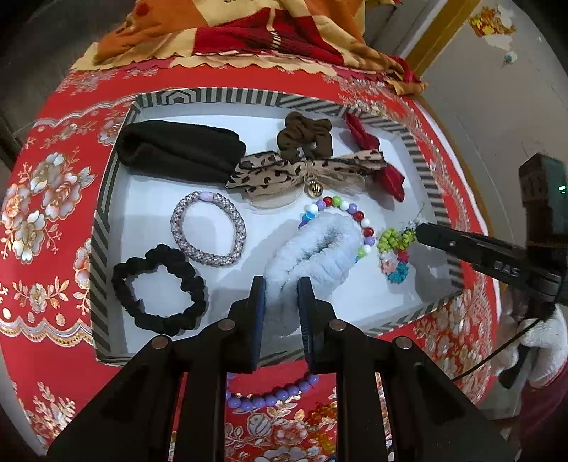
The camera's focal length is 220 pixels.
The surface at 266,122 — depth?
~21.4 cm.

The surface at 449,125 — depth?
~52.1 cm.

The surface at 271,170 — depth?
~16.6 cm.

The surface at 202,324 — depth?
~13.8 cm.

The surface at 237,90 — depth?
~17.8 cm.

